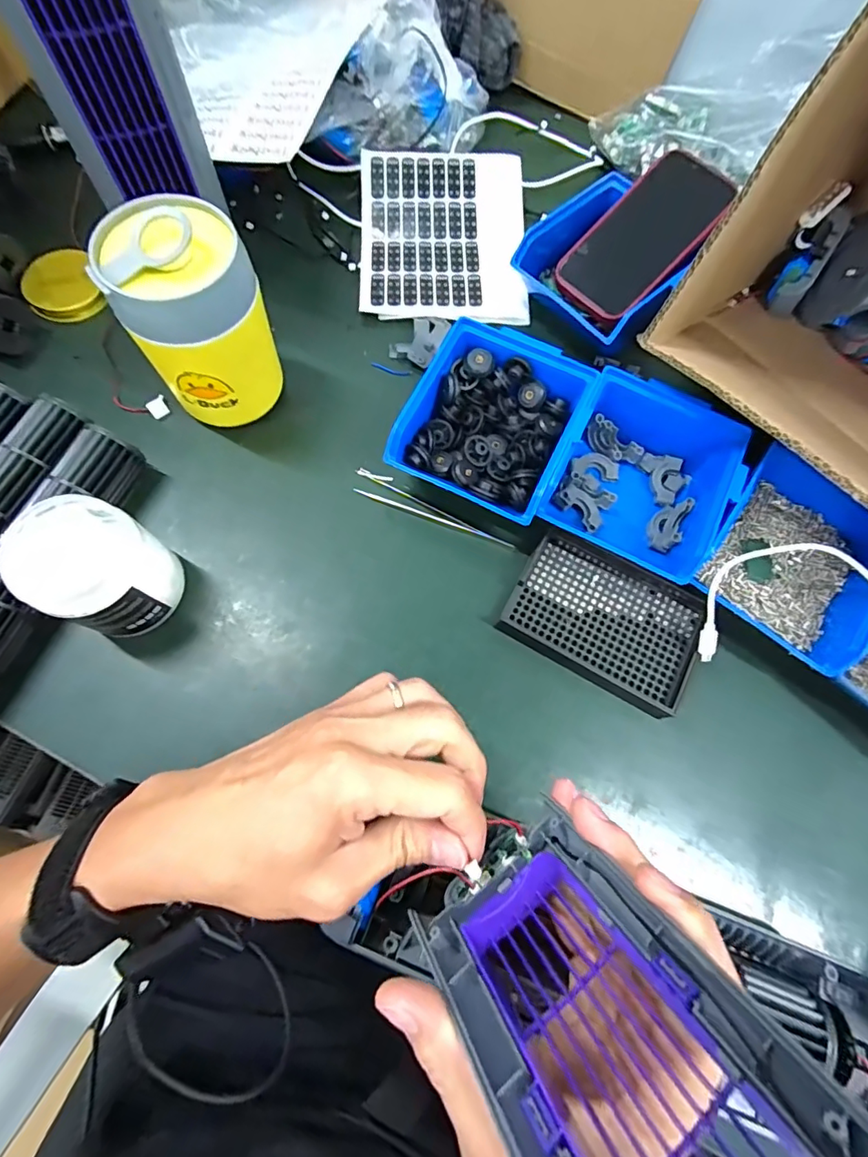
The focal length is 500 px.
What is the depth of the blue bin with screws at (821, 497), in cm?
35.7
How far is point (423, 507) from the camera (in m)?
0.39
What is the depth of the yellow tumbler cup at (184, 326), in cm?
36.0
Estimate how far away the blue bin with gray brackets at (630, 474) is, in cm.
37.3
